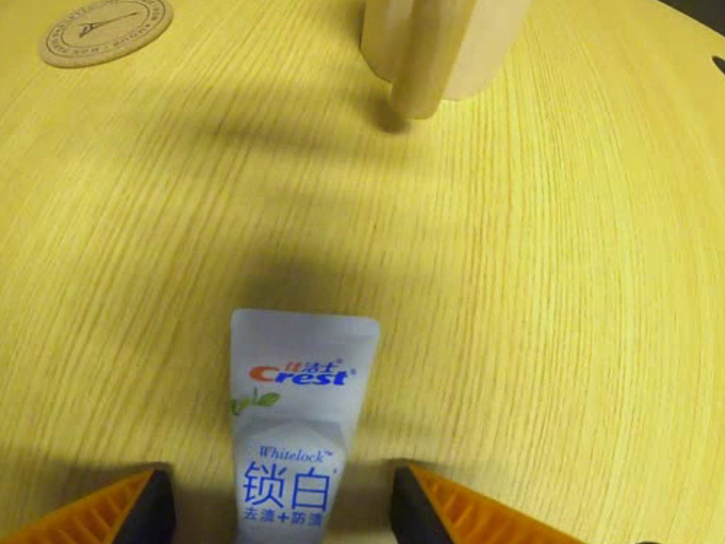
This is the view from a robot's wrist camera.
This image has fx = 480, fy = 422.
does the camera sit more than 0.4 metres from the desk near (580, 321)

no

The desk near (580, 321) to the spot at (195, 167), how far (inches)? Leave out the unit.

7.1

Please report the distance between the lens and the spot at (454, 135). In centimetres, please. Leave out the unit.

21.4

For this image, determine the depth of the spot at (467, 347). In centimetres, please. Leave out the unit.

16.8

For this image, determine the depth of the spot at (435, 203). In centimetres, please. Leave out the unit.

19.4

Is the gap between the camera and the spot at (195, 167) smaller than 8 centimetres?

no

